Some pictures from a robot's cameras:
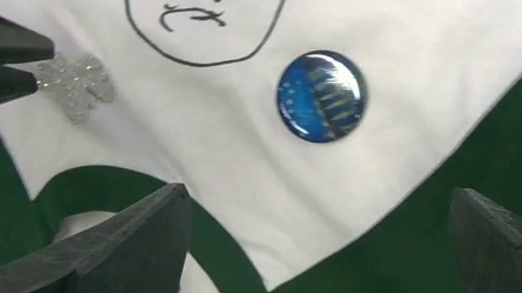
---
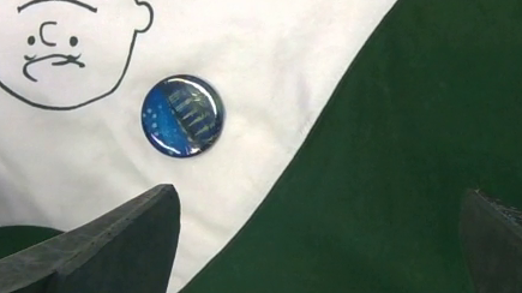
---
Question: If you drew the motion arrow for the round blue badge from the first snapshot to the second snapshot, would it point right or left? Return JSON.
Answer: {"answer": "left"}

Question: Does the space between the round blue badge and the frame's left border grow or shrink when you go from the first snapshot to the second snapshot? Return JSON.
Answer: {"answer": "shrink"}

